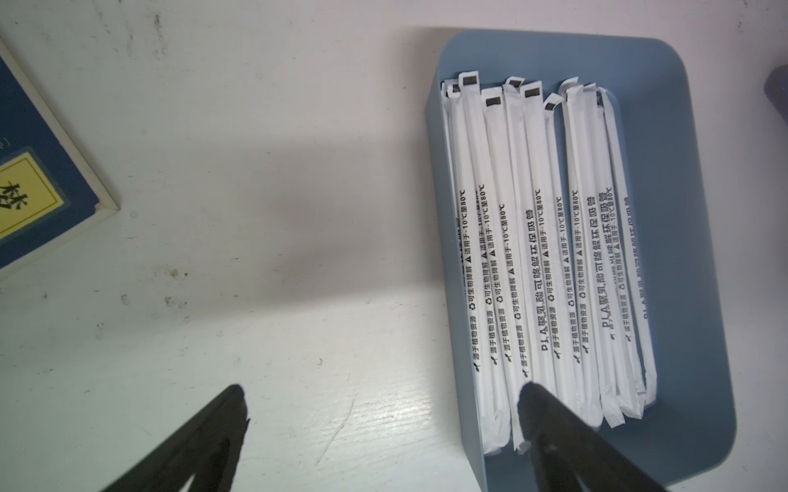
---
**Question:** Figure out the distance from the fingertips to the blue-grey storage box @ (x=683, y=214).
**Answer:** 24.9 centimeters in a straight line.

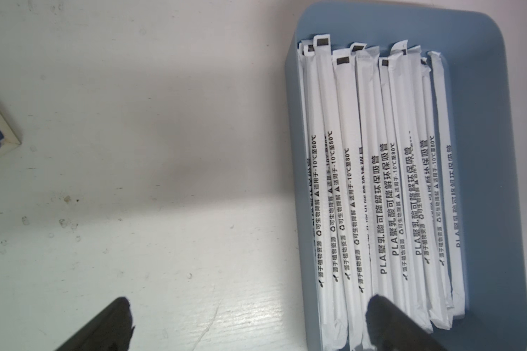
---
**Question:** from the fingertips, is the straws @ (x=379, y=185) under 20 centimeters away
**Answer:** yes

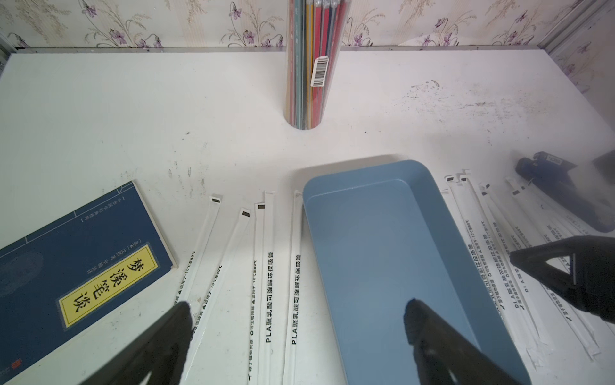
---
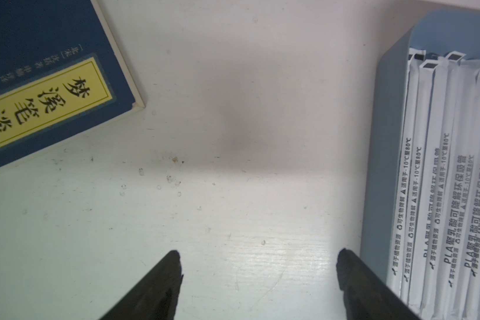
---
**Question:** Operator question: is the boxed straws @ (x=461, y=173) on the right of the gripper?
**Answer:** yes

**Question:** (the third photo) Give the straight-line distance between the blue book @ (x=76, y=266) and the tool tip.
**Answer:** 29.2 centimeters from the fingertips.

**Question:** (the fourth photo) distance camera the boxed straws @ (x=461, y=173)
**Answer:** About 17.7 centimeters from the camera.

